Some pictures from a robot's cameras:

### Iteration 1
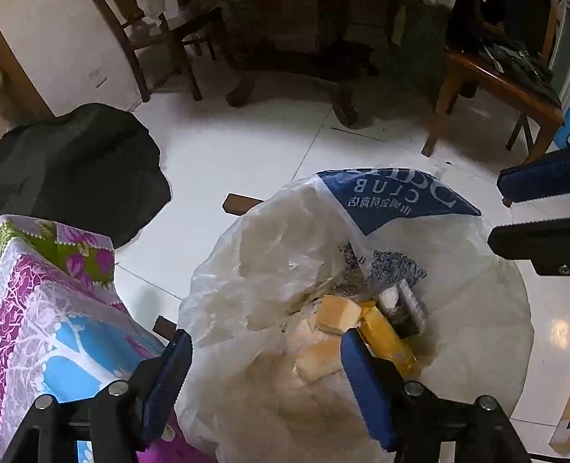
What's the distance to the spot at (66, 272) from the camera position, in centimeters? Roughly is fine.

About 32 cm.

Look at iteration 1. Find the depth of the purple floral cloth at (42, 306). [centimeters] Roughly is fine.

About 15 cm.

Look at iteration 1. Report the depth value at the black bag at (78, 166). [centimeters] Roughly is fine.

About 74 cm.


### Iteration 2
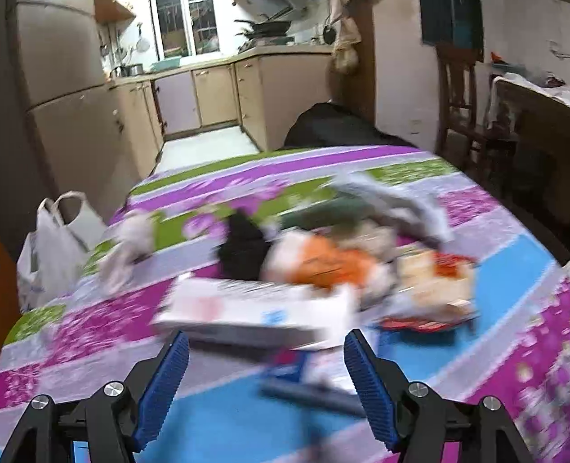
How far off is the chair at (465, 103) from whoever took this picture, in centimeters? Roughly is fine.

About 141 cm.


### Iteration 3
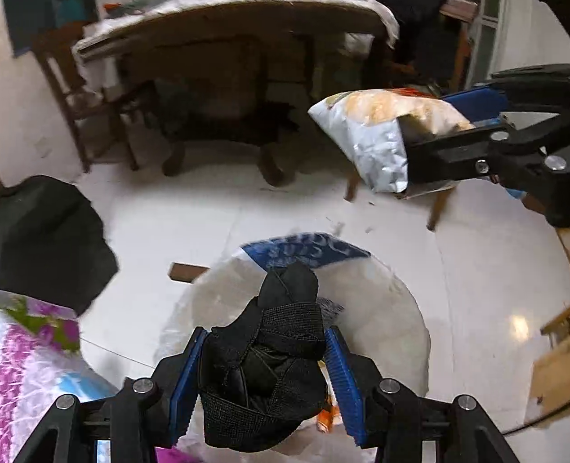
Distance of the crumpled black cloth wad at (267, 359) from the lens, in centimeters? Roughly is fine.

About 9 cm.

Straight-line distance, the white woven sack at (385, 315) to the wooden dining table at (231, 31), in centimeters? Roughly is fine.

About 59 cm.

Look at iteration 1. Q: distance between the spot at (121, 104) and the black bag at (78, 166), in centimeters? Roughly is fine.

About 70 cm.

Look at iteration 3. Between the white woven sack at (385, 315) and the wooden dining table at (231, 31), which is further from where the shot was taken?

The wooden dining table.

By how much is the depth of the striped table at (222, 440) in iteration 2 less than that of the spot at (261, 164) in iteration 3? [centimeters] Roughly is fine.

96 cm.

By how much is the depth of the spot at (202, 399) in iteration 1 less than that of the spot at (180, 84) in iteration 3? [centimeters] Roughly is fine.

107 cm.

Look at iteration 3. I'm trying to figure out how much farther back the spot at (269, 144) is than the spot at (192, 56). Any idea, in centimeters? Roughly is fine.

About 39 cm.

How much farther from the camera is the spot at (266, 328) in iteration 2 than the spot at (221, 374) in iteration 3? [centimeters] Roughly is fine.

7 cm.

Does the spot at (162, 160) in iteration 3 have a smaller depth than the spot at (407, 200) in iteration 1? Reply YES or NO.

NO.

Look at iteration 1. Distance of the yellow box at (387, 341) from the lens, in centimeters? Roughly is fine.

About 27 cm.

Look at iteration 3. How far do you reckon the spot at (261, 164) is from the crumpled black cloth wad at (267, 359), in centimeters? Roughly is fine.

About 105 cm.

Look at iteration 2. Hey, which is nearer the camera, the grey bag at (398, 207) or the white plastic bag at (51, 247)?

The grey bag.

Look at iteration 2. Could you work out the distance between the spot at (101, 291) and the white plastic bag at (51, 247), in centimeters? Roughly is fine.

About 35 cm.

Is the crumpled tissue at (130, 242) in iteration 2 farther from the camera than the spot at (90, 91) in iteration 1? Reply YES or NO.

NO.

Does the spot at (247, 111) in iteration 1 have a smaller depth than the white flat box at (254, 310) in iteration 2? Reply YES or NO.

NO.

